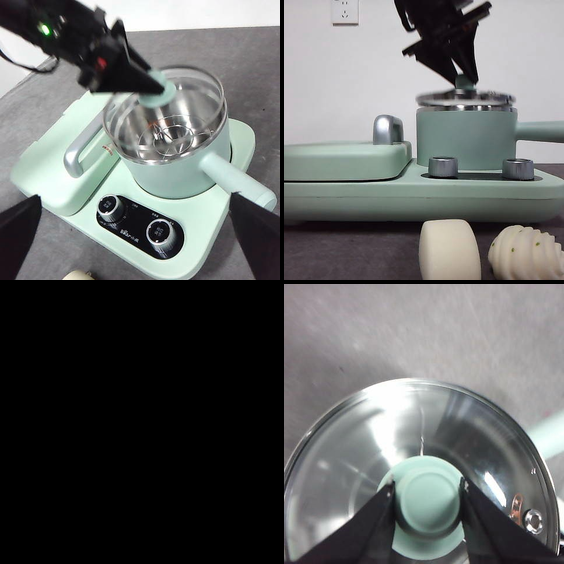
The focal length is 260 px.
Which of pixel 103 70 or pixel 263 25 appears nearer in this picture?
pixel 103 70

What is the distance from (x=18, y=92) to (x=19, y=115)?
0.144m

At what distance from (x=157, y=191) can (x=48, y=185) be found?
0.560 ft

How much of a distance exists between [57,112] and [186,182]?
1.598 feet

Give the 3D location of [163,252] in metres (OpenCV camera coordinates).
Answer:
(0.027, 0.131, 0.309)

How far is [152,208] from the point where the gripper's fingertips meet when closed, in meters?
0.242

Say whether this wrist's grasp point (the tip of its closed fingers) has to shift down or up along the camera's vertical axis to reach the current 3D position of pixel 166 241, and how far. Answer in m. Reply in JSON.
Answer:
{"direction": "down", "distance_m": 0.088}

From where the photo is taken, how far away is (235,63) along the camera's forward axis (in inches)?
23.55

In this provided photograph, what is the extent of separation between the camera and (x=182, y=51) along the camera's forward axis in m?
0.711

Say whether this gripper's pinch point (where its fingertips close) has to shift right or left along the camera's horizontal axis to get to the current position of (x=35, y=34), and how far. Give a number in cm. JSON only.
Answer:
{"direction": "left", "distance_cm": 10.2}

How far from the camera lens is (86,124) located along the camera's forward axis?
18.74 inches

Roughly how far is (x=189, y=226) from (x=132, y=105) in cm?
18.0

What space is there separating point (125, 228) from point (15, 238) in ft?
0.856

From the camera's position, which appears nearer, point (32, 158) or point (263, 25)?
point (32, 158)

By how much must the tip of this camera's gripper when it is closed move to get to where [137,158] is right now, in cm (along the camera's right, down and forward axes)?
(-0.2, -0.7, 18.3)

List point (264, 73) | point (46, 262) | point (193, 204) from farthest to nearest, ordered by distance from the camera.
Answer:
point (264, 73) → point (46, 262) → point (193, 204)

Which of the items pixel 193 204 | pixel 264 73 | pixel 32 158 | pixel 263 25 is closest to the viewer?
pixel 193 204

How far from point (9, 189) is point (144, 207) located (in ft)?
1.142

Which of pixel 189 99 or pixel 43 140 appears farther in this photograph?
pixel 43 140

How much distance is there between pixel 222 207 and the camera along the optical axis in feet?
1.080

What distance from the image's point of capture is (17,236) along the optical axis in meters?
0.101

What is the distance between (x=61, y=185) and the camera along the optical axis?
391mm

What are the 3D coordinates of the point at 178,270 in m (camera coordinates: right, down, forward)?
(0.042, 0.145, 0.294)

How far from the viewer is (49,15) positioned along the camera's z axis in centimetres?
25.2

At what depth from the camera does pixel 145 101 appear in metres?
0.322

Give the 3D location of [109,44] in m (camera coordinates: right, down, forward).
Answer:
(-0.030, -0.097, 0.266)

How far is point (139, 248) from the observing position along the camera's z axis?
323 millimetres
